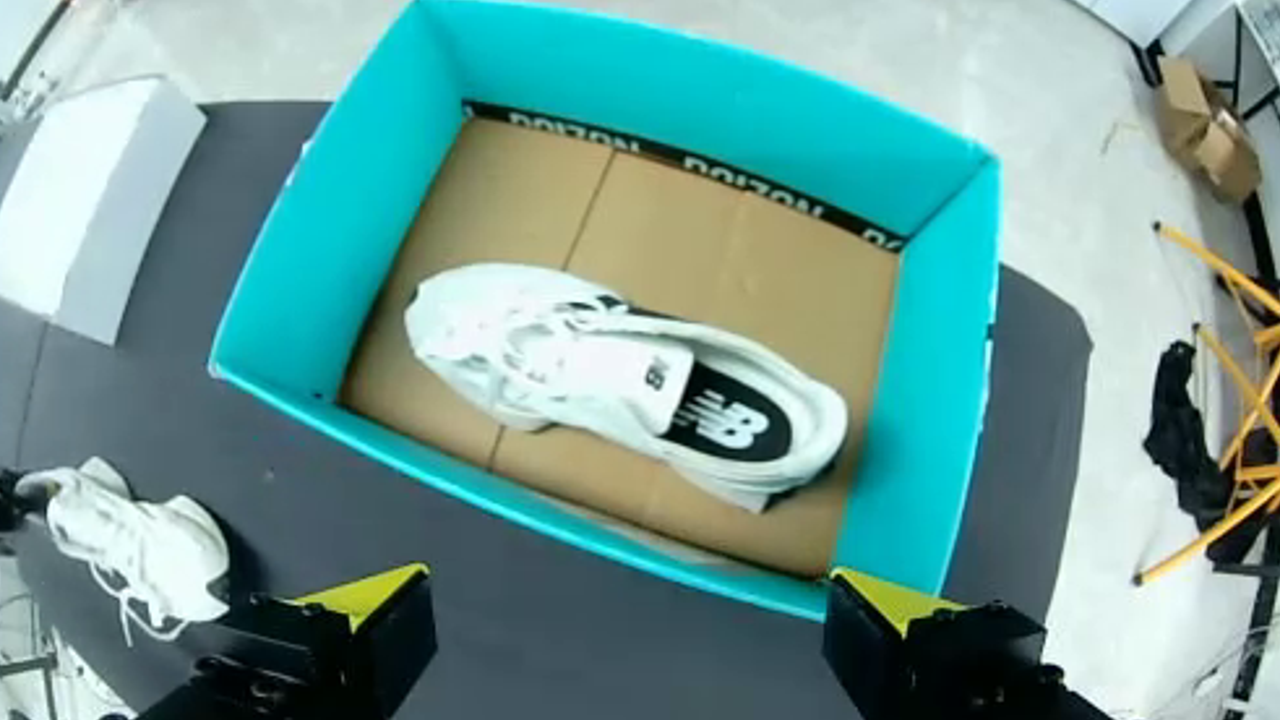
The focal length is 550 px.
If the image were spun half a turn in its own plane, would the shoe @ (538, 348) lie to the left or right of the shoebox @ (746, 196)?
[a] right
[b] left
Answer: [a]
Suppose the wrist-camera picture is spun 180 degrees. Of the black insole or the shoebox, which ends up closer to the image's bottom?
[a] the shoebox
[b] the black insole
Answer: [a]
To list the shoe after the shoebox when naming things across the image from one edge to the other, which edge, right or left, do you begin at?
[a] right
[b] left
Answer: [a]
If the photo is rotated 90 degrees clockwise, which ends up farther left: the black insole or the shoebox?
[a] the black insole
[b] the shoebox
Answer: [a]
